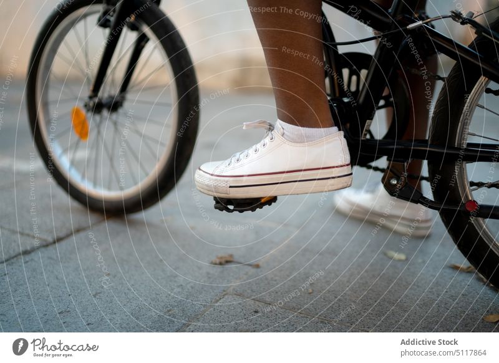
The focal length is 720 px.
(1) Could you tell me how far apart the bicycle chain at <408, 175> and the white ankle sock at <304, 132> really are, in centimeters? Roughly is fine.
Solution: I get 19 centimeters.
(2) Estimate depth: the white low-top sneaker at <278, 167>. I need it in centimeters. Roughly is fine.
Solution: It's 117 centimeters away.
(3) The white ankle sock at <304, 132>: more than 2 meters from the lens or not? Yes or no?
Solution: No
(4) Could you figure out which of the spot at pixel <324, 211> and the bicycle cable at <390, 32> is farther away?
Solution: Farther: the spot at pixel <324, 211>
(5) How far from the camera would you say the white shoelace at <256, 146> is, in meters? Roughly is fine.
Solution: I'd estimate 1.20 meters.
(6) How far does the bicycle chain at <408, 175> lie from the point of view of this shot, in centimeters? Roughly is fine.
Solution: About 119 centimeters from the camera.
